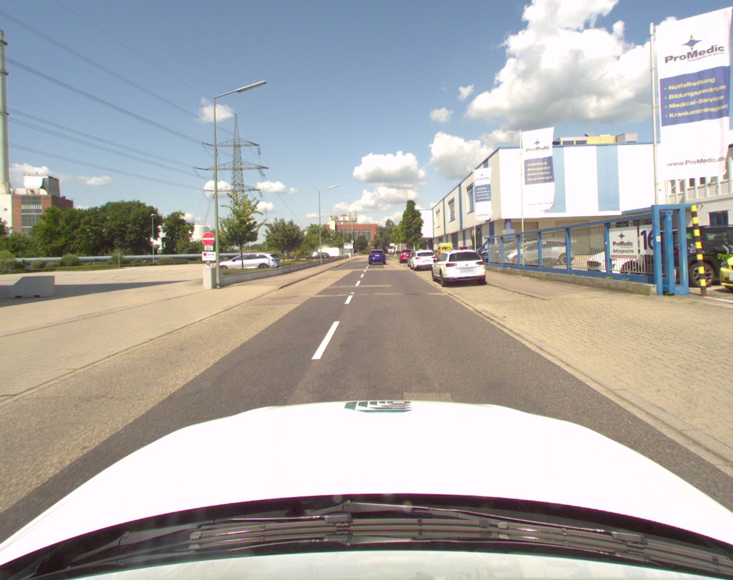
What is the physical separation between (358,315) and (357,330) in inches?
74.4

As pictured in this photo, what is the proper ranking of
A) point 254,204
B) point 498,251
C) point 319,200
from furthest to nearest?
point 319,200 → point 254,204 → point 498,251

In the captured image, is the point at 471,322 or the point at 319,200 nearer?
the point at 471,322

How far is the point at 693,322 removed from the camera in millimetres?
6738

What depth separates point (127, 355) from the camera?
665cm

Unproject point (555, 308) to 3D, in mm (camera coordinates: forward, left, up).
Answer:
(9387, -4361, -392)

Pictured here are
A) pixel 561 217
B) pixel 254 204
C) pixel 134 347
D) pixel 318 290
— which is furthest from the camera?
pixel 561 217

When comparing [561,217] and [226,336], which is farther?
[561,217]

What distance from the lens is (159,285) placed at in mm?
20867

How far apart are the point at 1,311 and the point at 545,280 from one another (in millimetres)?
17974

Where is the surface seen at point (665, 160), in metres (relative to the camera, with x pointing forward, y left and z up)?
(10.20, -7.82, 3.33)

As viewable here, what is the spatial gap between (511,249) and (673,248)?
1137 centimetres

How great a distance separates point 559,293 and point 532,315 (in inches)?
130

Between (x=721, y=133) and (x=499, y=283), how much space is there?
818 centimetres

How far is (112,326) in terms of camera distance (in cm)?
957

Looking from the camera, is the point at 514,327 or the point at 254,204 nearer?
the point at 514,327

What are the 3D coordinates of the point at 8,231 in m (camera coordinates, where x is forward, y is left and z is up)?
(76.94, 67.87, 11.00)

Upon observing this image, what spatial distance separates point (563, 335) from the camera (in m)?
7.04

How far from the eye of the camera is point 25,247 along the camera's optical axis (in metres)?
77.3

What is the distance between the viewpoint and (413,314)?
953 centimetres

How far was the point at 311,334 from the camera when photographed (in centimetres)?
748

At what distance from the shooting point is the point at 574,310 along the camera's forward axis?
8.84m

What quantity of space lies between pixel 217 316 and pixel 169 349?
3732 mm
